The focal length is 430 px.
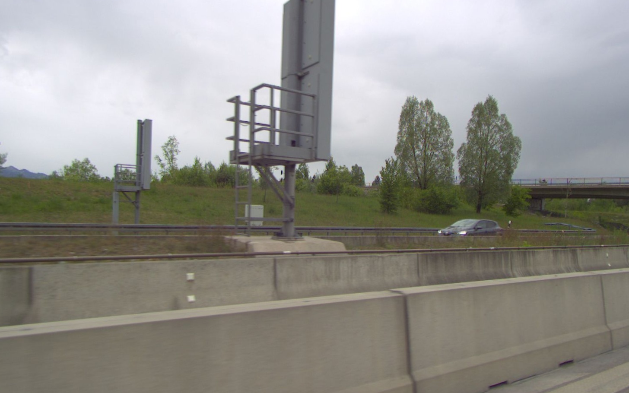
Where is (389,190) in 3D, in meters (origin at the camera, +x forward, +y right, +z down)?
(43.35, 7.47, -0.58)

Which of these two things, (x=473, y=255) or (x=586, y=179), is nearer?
(x=473, y=255)

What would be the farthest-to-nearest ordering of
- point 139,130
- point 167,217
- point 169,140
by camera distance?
point 169,140, point 167,217, point 139,130

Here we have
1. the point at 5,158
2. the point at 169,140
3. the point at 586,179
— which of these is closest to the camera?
the point at 5,158

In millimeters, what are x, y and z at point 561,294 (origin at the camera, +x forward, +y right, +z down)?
(4862, 2785, 1068)

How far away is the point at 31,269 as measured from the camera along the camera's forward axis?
506cm

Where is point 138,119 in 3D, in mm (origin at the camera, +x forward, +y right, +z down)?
(20488, -8514, -3548)

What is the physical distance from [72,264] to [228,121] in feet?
12.9

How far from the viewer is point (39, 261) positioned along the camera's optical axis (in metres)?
5.15

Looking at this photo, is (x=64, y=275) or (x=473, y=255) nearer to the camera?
(x=64, y=275)

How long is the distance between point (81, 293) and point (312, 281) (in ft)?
12.0

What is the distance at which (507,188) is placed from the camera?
178 feet

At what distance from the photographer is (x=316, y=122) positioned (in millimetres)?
7936

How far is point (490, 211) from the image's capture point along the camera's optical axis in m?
62.8

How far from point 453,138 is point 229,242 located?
51.5m

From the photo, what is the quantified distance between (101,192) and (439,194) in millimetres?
35717

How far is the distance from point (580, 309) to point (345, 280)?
3807mm

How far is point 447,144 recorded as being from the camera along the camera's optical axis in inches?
2137

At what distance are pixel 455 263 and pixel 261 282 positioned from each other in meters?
5.00

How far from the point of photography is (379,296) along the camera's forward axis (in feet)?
26.8

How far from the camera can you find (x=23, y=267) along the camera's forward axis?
5053 millimetres

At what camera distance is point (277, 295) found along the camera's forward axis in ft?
22.8

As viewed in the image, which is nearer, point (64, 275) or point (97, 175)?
point (64, 275)
